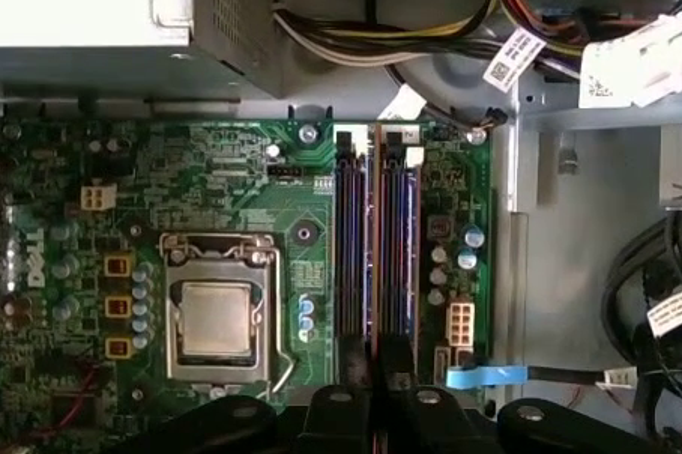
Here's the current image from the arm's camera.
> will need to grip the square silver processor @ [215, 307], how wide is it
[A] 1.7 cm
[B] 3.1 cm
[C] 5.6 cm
B
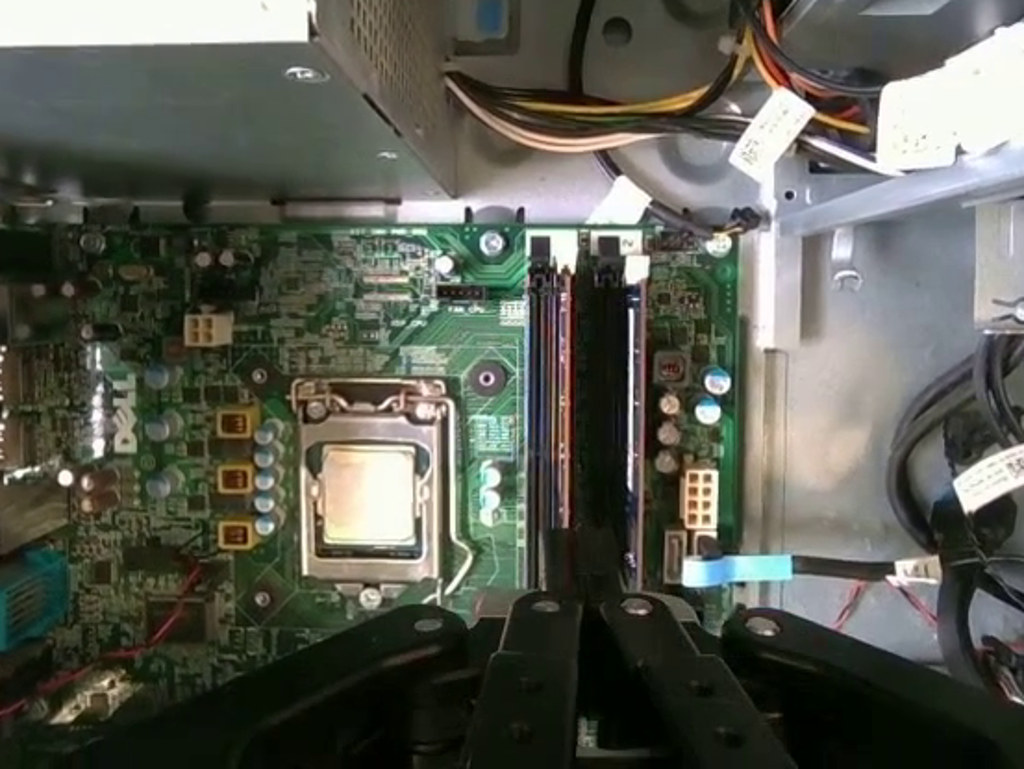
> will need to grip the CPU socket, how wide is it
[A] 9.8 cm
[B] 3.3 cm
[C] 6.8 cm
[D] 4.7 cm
D
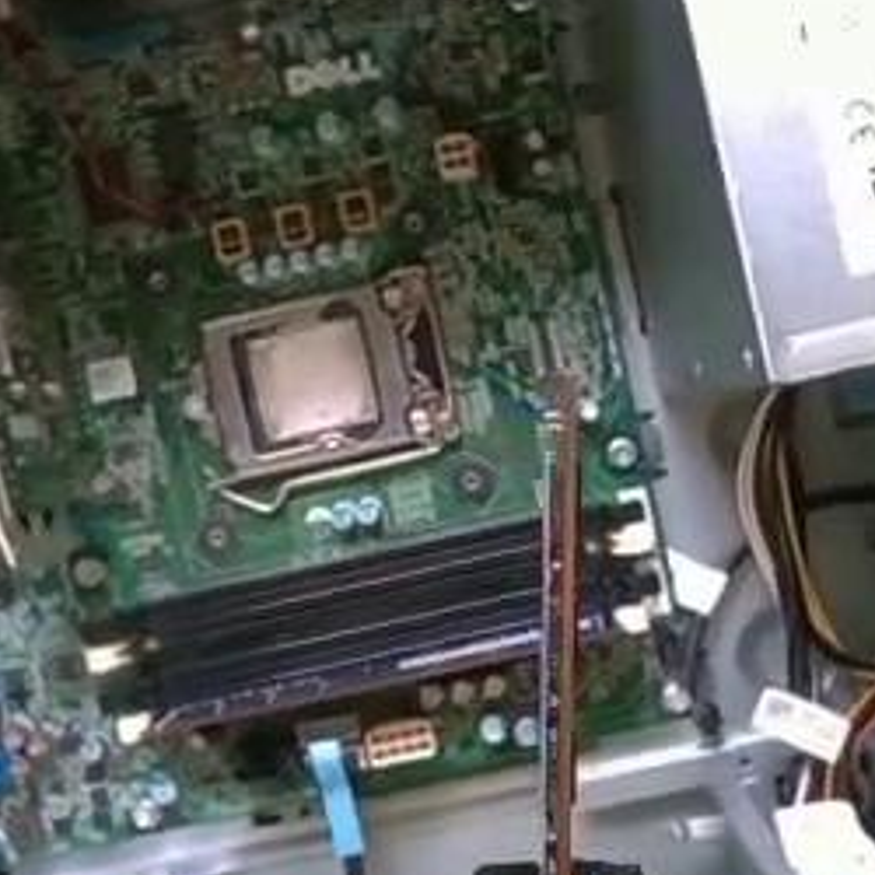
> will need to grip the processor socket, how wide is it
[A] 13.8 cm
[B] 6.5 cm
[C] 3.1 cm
B
